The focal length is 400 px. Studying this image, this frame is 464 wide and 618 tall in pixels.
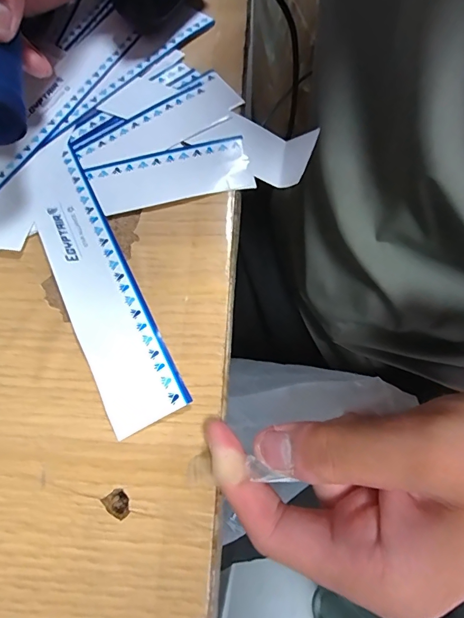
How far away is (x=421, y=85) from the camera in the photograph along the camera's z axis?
190 mm

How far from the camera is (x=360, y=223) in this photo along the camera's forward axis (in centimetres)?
27.8

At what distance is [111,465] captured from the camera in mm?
161

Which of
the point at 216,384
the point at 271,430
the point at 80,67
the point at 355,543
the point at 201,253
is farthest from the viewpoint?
the point at 80,67

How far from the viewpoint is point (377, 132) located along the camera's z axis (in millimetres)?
228

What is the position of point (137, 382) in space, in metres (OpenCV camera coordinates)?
(-0.041, 0.032, 0.173)

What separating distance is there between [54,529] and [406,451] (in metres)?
0.133

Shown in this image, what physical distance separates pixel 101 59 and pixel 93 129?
0.058 metres

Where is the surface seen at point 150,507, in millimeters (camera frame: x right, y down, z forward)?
(-32, 77, 155)

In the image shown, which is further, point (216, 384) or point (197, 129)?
point (197, 129)

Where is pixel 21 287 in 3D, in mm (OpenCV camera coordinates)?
(-104, -11, 198)

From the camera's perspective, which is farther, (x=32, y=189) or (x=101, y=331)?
(x=32, y=189)

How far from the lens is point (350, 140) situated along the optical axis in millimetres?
248

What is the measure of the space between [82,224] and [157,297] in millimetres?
60

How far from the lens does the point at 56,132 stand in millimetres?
239

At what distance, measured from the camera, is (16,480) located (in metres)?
0.161

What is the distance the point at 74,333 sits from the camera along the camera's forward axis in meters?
0.185

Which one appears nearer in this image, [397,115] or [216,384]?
[216,384]

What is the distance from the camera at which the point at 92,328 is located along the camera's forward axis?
185mm

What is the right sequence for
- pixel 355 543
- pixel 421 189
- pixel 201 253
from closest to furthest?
pixel 355 543 → pixel 201 253 → pixel 421 189

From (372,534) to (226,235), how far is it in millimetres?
143

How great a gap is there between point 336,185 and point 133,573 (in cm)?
24.0
